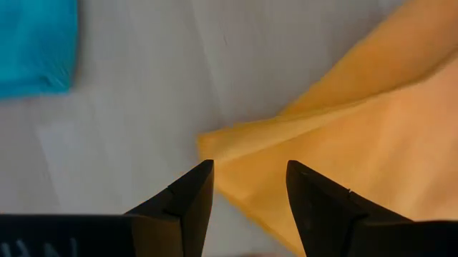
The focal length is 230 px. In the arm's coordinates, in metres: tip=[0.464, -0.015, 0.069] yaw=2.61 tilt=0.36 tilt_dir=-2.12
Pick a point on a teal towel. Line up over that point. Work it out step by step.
Teal towel: at (39, 21)
Spot straight below the gripper: (244, 157)
Offset right in the picture: about -0.144 m
Offset up in the picture: about 0.096 m
Picture right, in the arm's axes = (cos(yaw), sin(yaw)) = (cos(2.61), sin(2.61)) = (-0.862, 0.507)
Picture up, in the arm's axes = (-sin(yaw), cos(yaw)) = (-0.507, -0.862)
Move = offset right * picture right + offset up * picture up = -0.144 * (-0.862, 0.507) + 0.096 * (-0.507, -0.862) = (0.075, -0.156) m
Target = tip + move = (0.464, -0.015) + (0.075, -0.156) = (0.539, -0.171) m
Length of the move = sqrt(0.075^2 + (-0.156)^2) = 0.173 m
Lined up already (within 0.02 m)? 0.173 >= 0.02, so no
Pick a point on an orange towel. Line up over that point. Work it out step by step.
Orange towel: at (368, 128)
Spot straight below the gripper: (244, 157)
Offset right in the picture: about 0.095 m
Offset up in the picture: about 0.021 m
Picture right, in the arm's axes = (cos(yaw), sin(yaw)) = (cos(2.61), sin(2.61)) = (-0.862, 0.507)
Picture up, in the arm's axes = (-sin(yaw), cos(yaw)) = (-0.507, -0.862)
Move = offset right * picture right + offset up * picture up = 0.095 * (-0.862, 0.507) + 0.021 * (-0.507, -0.862) = (-0.093, 0.030) m
Target = tip + move = (0.464, -0.015) + (-0.093, 0.030) = (0.371, 0.015) m
Length of the move = sqrt((-0.093)^2 + 0.030^2) = 0.098 m
Lined up already (within 0.02 m)? 0.098 >= 0.02, so no
